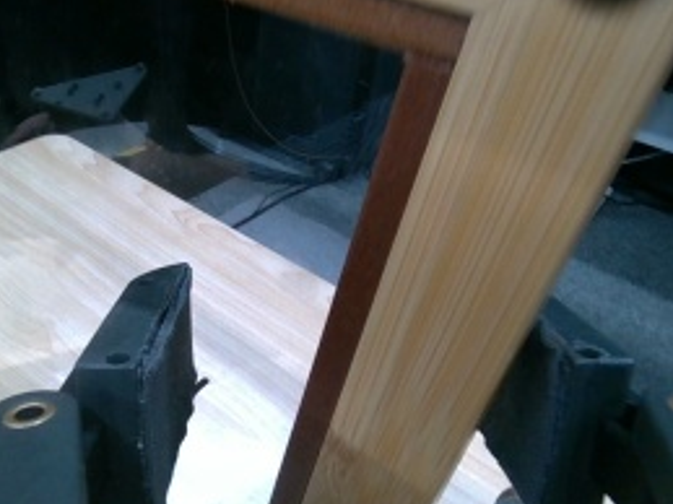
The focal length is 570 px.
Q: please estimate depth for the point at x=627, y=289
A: 5.2 feet.
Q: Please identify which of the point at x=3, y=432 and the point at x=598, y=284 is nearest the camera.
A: The point at x=3, y=432.
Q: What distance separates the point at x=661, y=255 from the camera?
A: 5.7 feet.
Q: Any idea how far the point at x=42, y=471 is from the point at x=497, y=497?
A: 1.0 feet.
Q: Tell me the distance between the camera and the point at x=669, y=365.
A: 4.6 feet.
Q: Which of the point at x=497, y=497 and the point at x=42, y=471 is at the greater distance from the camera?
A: The point at x=497, y=497.
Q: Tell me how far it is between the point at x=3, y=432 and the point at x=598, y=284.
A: 5.6 feet.
